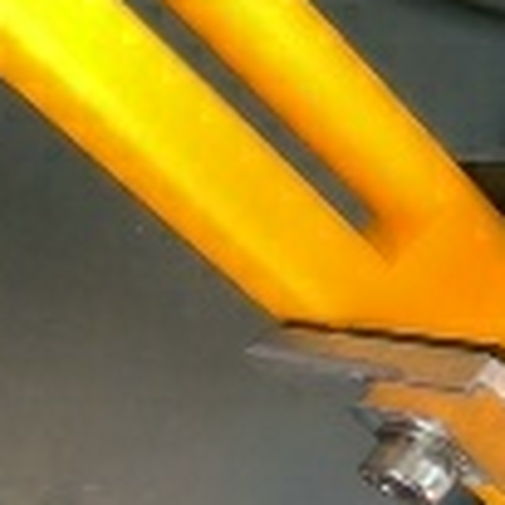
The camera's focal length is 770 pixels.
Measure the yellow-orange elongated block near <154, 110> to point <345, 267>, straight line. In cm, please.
3.8 centimeters
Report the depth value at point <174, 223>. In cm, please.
13.1 centimeters
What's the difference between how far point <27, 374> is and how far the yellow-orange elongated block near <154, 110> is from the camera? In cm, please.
10.2 centimeters
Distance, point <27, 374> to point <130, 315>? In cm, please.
3.0 centimeters
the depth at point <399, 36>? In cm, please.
28.3 centimeters
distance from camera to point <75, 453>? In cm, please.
23.1 centimeters
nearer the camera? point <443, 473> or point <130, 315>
Point <443, 473>
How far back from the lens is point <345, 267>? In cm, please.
13.7 centimeters
